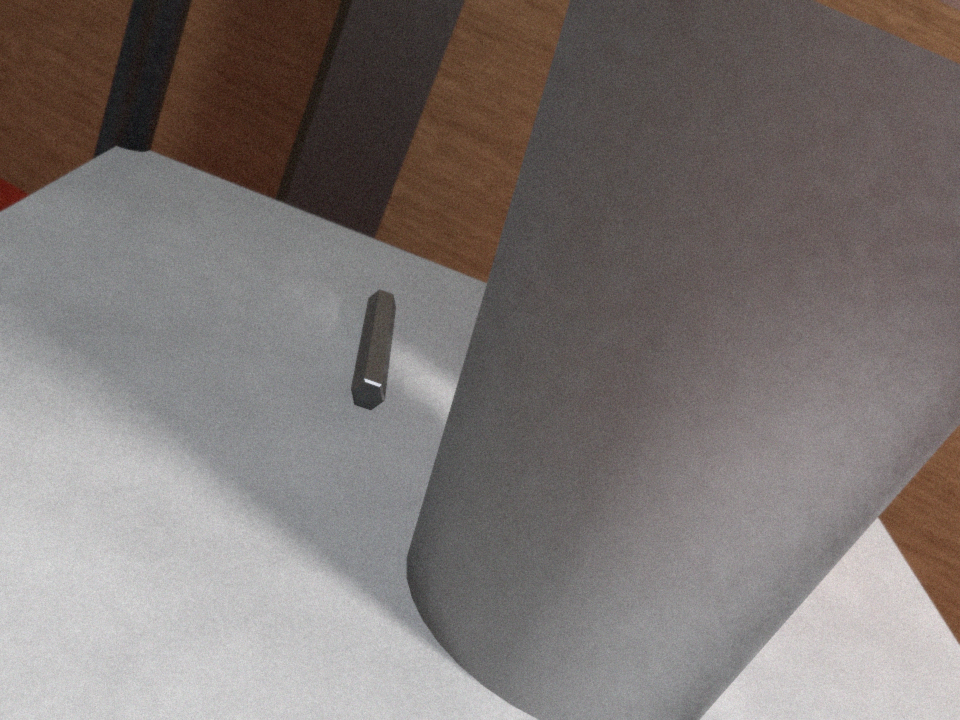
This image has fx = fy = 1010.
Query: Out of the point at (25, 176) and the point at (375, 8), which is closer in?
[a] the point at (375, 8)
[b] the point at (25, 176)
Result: a
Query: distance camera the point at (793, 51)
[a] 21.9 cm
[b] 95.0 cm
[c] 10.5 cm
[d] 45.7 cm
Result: c
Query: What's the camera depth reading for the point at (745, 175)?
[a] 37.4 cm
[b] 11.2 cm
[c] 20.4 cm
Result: b
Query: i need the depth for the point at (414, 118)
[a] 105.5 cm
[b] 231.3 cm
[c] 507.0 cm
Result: b
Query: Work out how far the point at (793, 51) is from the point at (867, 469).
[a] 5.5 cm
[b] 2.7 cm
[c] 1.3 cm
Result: a
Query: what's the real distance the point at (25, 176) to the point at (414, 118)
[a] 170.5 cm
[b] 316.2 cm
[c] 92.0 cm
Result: a
